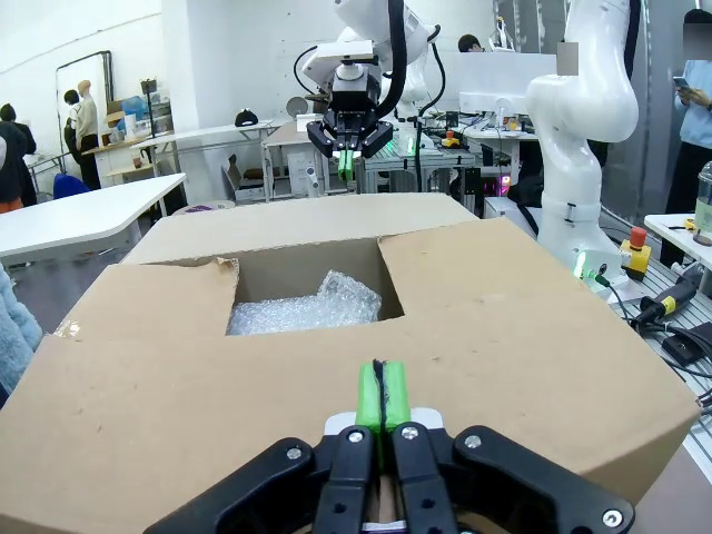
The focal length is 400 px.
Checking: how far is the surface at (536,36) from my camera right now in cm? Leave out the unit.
405.8

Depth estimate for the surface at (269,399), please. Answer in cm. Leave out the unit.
16.5

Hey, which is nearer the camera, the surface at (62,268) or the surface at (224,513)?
surface at (224,513)

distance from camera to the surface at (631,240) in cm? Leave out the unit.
71.1

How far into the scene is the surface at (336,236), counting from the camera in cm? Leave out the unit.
34.4

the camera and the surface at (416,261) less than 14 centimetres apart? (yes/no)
no

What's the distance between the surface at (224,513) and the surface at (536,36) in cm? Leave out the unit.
550.0

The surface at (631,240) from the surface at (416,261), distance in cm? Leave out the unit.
68.9

